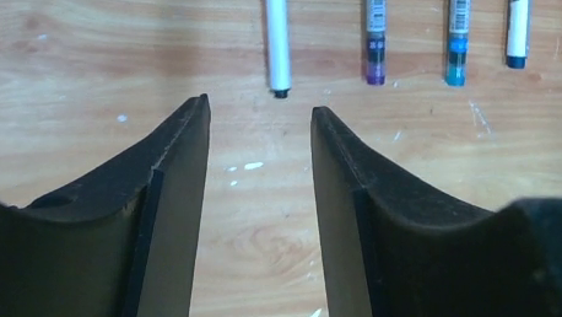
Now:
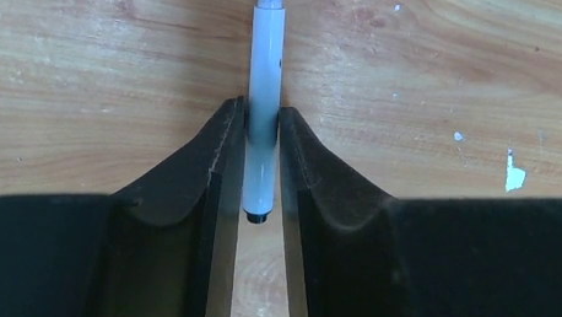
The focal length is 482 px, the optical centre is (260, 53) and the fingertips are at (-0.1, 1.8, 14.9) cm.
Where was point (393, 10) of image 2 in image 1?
[40, 38]
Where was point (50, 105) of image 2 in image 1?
out of view
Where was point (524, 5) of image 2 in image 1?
[135, 18]
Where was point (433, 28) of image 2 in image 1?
[74, 46]
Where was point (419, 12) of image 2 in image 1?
[60, 37]
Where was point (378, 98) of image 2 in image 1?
[51, 102]
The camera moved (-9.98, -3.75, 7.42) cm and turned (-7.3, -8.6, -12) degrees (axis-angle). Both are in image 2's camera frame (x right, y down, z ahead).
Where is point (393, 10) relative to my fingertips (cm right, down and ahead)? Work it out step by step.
In image 1: (40, 38)
Lens distortion: small
Corrected for the turn = (40, 38) rotated by (7.3, 8.6, 12) degrees = (133, -58)
Disparity in x = 133 − 393 = -260 px
Pixels from centre = 133 − 260 = -127 px
Depth = (focal length × move right − pixels from centre × move ahead) ÷ disparity = (482 × (-9.98) − (-127) × 7.42) ÷ (-260) = (-4810.36 − (-942.34)) ÷ (-260) = -3868.02 ÷ (-260) = 14.9 cm
Right of the camera = (x − centre x) × depth ÷ focal length = (393 − 260) × 14.9 ÷ 482 = 4.1 cm
Down from the camera = (y − centre y) × depth ÷ focal length = (10 − 53) × 14.9 ÷ 482 = -1.3 cm
Offset = (right, down, depth) − fingertips = (4.1, -1.3, 14.9) − (-0.1, 1.8, 14.9) = (4.2, -3.1, 0.0) cm
If I closed now, would that point be between the fingertips? no
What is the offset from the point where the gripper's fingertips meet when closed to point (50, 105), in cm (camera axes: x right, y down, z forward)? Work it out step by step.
In image 1: out of view, so can't triangulate
Estimated depth ≈ 14.6 cm
Right of the camera = (x − centre x) × depth ÷ focal length = (50 − 260) × 14.6 ÷ 482 = -6.4 cm
Down from the camera = (y − centre y) × depth ÷ focal length = (105 − 53) × 14.6 ÷ 482 = 1.6 cm
Offset = (right, down, depth) − fingertips = (-6.4, 1.6, 14.6) − (-0.1, 1.8, 14.9) = (-6.3, -0.2, -0.3) cm
If I closed now, would that point be between the fingertips? no
